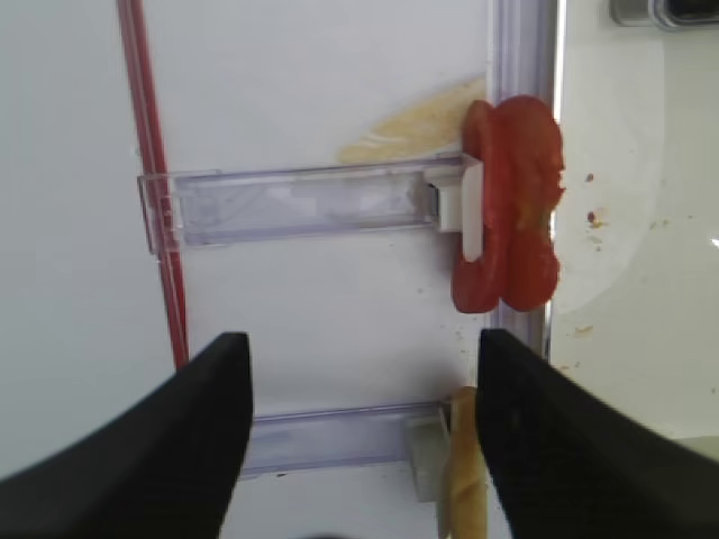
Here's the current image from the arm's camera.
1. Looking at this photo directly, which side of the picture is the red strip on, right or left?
Left.
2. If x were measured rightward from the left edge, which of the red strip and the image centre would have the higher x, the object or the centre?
The centre.
